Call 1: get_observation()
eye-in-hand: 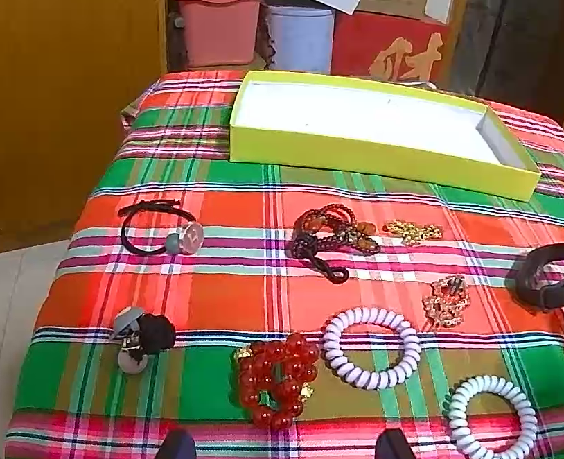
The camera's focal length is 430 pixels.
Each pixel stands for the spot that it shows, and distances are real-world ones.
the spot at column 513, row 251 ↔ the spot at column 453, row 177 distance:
3.4 in
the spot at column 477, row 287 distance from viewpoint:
10.4 in
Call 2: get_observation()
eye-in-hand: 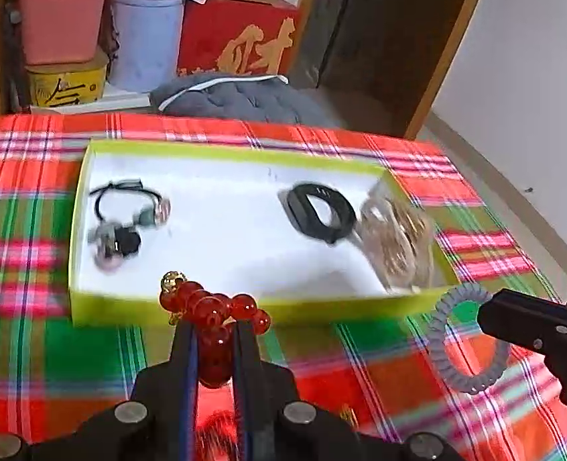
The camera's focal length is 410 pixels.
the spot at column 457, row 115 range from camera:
76.9 in
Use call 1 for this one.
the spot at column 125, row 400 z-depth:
7.3 in
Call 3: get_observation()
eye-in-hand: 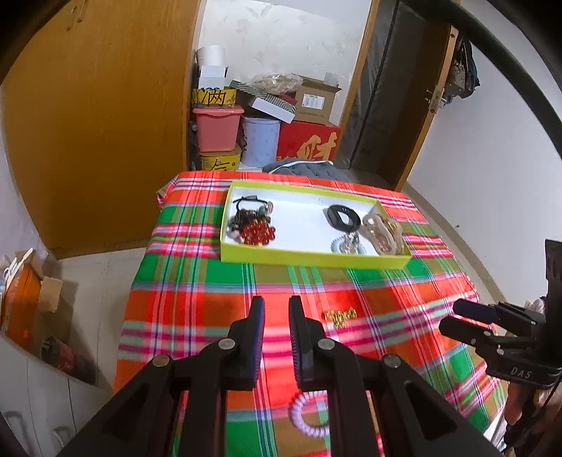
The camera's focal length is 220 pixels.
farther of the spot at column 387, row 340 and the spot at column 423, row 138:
The spot at column 423, row 138
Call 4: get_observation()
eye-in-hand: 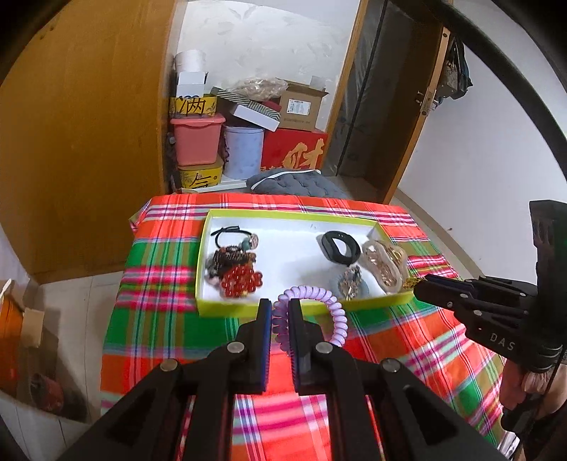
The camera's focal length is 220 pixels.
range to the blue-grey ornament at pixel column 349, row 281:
10.5 in
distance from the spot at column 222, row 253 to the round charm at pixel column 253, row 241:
2.4 in
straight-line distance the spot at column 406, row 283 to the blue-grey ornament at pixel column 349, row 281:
3.3 in
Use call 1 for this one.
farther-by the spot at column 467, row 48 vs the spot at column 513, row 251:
55.7 in
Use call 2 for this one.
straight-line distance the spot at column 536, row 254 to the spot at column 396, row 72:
44.9 in
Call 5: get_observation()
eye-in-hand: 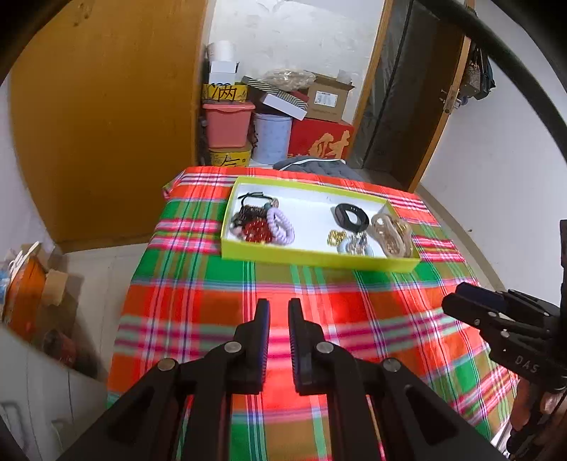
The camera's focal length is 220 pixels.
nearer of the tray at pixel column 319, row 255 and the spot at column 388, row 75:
The tray at pixel column 319, row 255
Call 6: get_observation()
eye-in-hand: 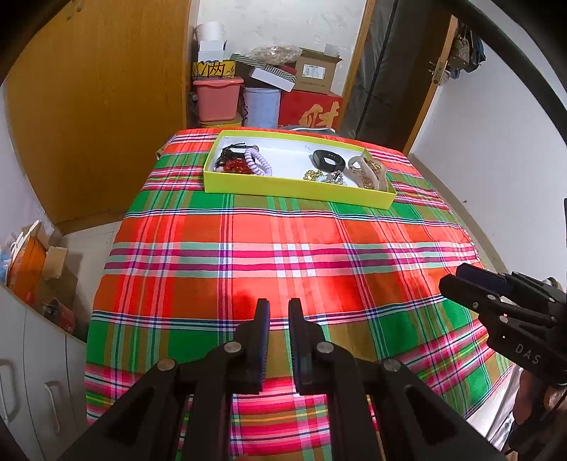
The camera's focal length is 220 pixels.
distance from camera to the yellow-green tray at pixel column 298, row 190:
11.1 in
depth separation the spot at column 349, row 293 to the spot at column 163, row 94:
11.4 in
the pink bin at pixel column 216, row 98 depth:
29.7 in
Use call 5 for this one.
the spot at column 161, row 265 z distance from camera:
9.1 in
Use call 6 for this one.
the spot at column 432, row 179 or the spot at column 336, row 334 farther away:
The spot at column 432, row 179
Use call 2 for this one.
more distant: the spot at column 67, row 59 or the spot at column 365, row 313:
The spot at column 67, row 59
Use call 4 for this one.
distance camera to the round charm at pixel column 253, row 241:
11.2 in
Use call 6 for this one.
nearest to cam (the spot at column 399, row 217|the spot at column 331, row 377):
The spot at column 331, row 377
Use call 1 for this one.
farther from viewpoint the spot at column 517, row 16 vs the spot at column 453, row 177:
The spot at column 517, row 16
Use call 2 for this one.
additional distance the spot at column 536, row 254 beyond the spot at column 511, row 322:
55.1 in
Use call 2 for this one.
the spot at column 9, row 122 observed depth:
12.8 in
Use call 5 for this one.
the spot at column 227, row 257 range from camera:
10.1 in
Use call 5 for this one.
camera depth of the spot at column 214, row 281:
9.2 in
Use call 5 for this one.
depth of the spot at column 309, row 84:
32.8 in
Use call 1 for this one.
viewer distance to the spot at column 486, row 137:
17.6 in
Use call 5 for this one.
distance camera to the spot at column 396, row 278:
11.2 in
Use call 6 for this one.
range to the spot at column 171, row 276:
7.6 in
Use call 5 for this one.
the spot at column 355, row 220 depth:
14.0 in
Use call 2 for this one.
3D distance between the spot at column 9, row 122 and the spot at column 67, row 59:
22.5 in
